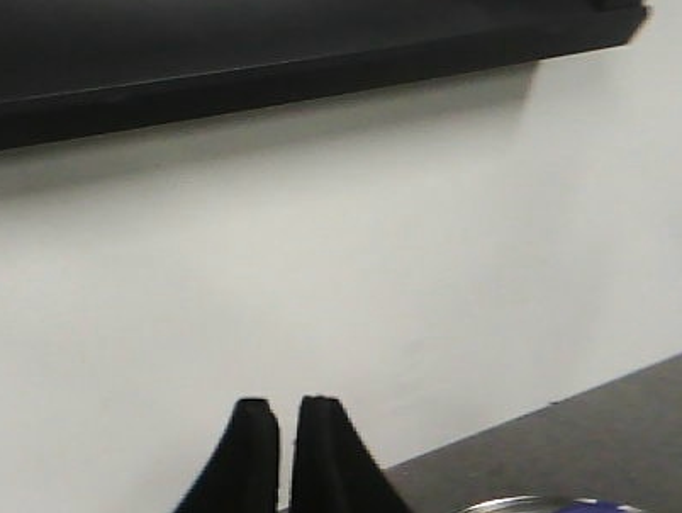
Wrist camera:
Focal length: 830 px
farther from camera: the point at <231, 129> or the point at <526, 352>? The point at <526, 352>.
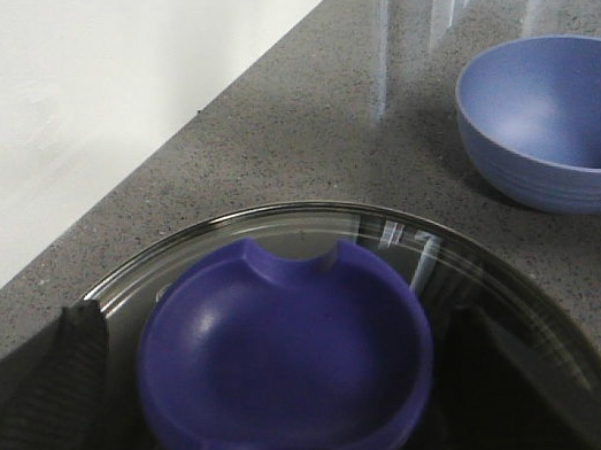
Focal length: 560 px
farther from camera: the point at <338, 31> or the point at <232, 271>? The point at <338, 31>.
